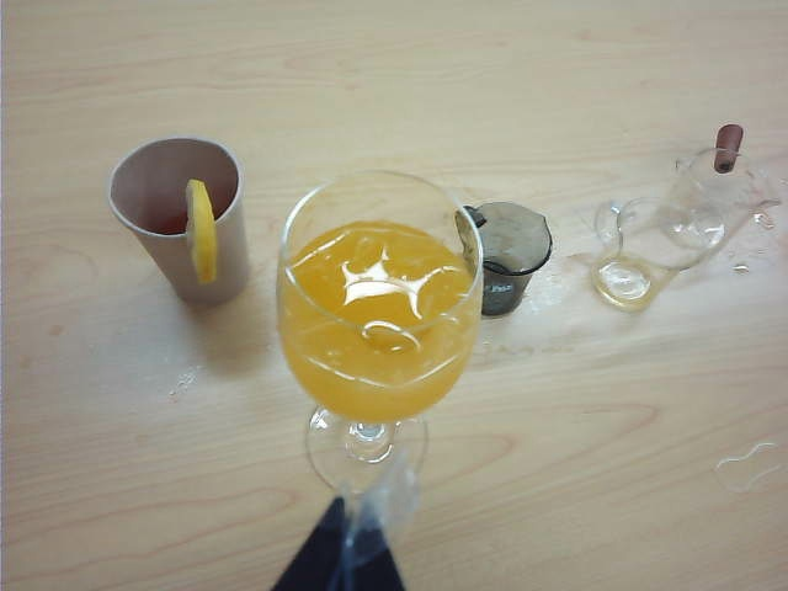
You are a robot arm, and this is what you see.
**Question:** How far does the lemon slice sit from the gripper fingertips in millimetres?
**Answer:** 210 mm

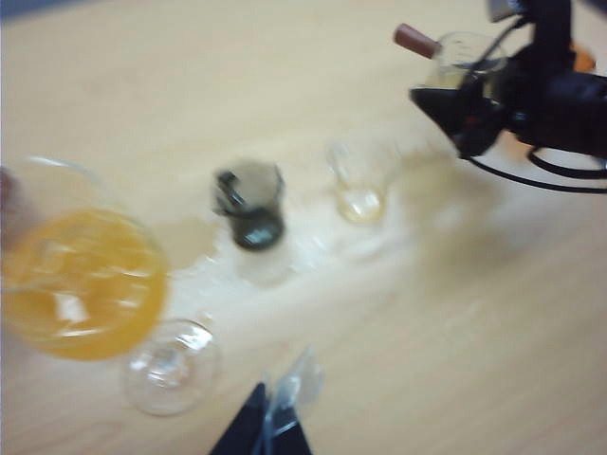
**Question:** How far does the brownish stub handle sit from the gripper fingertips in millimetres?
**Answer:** 377 mm

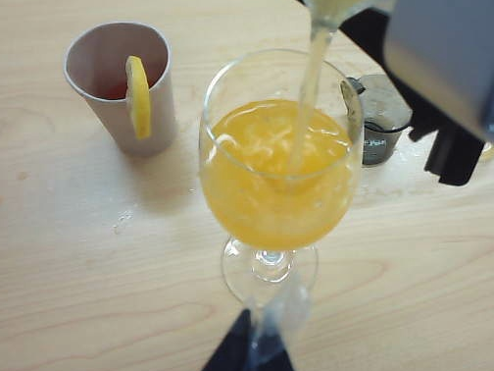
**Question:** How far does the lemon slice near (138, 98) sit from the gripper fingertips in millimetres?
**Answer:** 209 mm

